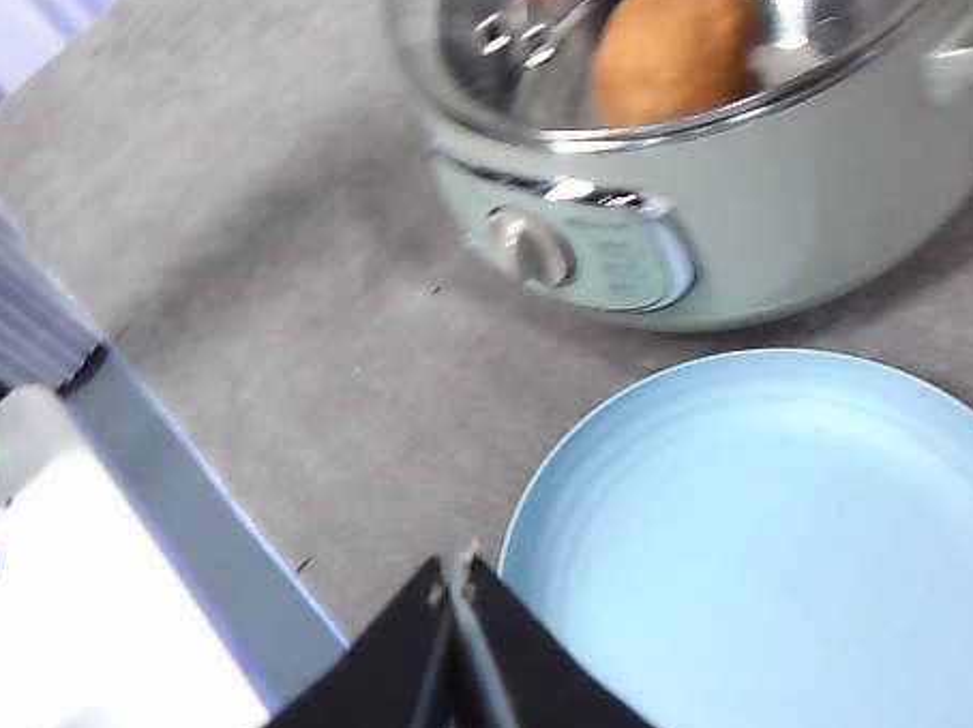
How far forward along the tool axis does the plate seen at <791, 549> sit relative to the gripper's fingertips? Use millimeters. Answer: 206 mm
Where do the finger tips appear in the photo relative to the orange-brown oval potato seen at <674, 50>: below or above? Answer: below
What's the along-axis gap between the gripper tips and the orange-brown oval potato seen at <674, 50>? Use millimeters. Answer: 293 mm
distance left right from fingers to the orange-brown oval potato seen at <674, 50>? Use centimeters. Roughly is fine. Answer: 9 cm to the right
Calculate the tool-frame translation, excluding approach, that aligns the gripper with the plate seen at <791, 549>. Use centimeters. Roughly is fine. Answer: 13 cm to the right and 12 cm down
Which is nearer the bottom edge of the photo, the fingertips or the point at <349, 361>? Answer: the fingertips
